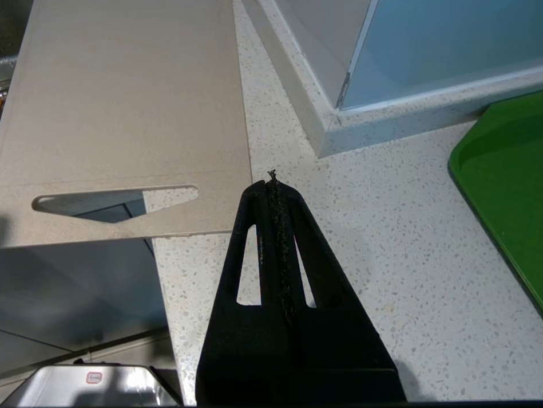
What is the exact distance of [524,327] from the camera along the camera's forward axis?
31.3cm

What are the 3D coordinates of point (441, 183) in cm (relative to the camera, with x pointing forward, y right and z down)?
(36.9, 16.0, -2.0)

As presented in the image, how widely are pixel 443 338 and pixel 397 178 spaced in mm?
146

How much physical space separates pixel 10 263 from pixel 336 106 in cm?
41.5

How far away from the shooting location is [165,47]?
41.8cm

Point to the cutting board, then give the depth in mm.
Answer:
[119, 102], 376 mm

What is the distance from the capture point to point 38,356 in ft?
2.860

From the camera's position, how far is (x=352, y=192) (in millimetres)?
354

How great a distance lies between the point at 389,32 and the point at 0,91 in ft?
2.337

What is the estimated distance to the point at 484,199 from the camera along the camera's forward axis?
0.367 meters

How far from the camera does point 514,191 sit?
37.4 cm

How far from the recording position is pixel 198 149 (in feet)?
1.175

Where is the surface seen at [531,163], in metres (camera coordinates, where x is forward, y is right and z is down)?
(0.391, 0.256, -0.041)

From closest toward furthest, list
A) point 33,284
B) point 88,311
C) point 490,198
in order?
1. point 490,198
2. point 33,284
3. point 88,311

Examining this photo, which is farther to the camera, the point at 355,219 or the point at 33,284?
the point at 33,284

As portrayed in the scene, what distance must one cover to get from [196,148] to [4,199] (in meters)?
0.185

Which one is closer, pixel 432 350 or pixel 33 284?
pixel 432 350

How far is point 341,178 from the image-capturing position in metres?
0.360
